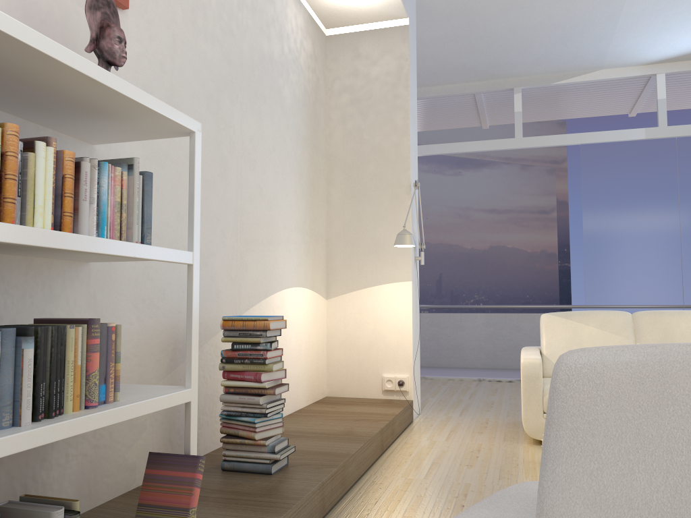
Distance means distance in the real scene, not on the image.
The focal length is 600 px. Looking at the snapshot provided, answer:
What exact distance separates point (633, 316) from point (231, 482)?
127 inches

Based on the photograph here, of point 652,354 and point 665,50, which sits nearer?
point 652,354

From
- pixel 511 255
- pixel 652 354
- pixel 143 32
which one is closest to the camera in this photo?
pixel 652 354

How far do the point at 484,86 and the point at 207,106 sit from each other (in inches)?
195

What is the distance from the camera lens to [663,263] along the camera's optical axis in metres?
6.57

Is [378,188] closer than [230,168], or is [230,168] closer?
[230,168]

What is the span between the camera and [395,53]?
16.0 ft

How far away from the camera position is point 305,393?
438cm

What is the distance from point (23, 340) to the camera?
4.64 ft

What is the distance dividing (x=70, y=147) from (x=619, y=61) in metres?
6.29

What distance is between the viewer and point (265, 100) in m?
3.81

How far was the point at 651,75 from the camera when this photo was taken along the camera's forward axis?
6743 mm

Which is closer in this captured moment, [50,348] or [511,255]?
[50,348]

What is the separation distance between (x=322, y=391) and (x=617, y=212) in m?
4.13

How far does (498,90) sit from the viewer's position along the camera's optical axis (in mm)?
7199

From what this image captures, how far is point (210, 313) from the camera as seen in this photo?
3.08m

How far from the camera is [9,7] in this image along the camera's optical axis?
190cm

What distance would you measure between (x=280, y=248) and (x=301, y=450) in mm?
1419

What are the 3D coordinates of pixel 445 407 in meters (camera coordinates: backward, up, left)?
(-5.29, -1.31, -0.89)

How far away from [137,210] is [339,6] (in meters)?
3.41

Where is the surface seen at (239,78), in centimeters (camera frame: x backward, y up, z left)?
(-347, 105, 61)

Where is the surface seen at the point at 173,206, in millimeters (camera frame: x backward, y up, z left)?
(-2774, 246, 796)

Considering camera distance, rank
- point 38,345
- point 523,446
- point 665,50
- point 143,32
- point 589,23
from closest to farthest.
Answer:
point 38,345 → point 143,32 → point 523,446 → point 589,23 → point 665,50
